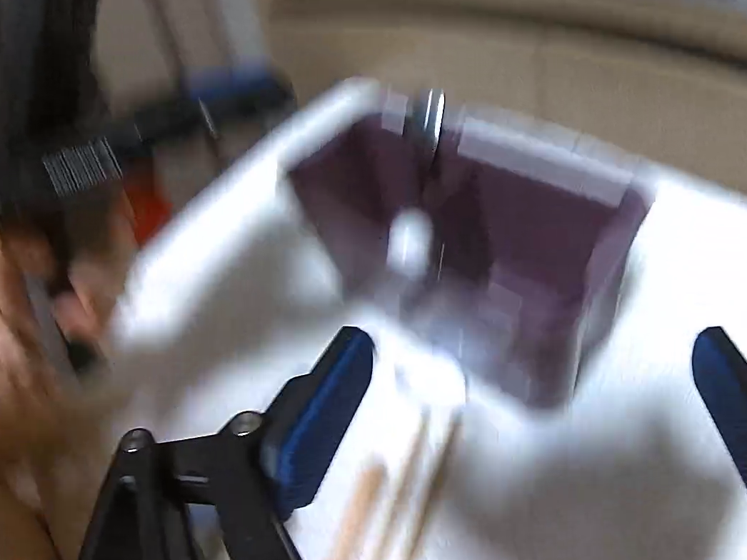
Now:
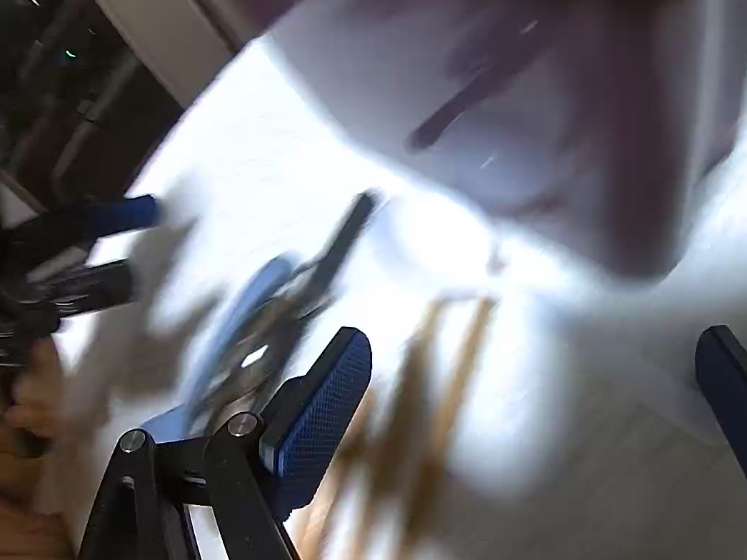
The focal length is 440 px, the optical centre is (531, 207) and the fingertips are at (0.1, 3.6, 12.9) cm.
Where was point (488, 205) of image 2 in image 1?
[459, 358]
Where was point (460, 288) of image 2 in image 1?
[438, 405]
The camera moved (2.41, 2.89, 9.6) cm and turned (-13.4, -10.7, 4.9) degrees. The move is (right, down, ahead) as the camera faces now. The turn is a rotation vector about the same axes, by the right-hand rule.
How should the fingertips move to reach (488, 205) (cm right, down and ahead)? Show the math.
Match in image 1: (459, 358)
Lens distortion: small
Without the rotation = (459, 358) rotated by (13.4, 10.7, -4.9) degrees = (552, 250)
Shift in x = 552 - 488 = 64 px
Pixels from centre = 552 - 531 = 21 px
Depth = (focal length × move right - pixels from centre × move ahead) / shift = (440 × 2.41 - 21 × 9.6) / 64 = (1060.4 - 201.6) / 64 = 858.8 / 64 = 13.4 cm
Right of the camera = (x - centre x) × depth / focal length = (488 - 531) × 13.4 / 440 = -1.3 cm
Down from the camera = (y - centre y) × depth / focal length = (205 - 207) × 13.4 / 440 = -0.1 cm
Offset = (right, down, depth) - fingertips = (-1.3, -0.1, 13.4) - (0.1, 3.6, 12.9) = (-1.4, -3.7, 0.5) cm
If I closed now, would that point be between the fingertips? no
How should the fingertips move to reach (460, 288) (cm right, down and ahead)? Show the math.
Match in image 1: (438, 405)
Lens distortion: too large to triangulate
Estimated depth ≈ 13.7 cm
Right of the camera = (x - centre x) × depth / focal length = (460 - 531) × 13.7 / 440 = -2.2 cm
Down from the camera = (y - centre y) × depth / focal length = (288 - 207) × 13.7 / 440 = 2.5 cm
Offset = (right, down, depth) - fingertips = (-2.2, 2.5, 13.7) - (0.1, 3.6, 12.9) = (-2.3, -1.1, 0.8) cm
If I closed now, would that point be between the fingertips? maybe
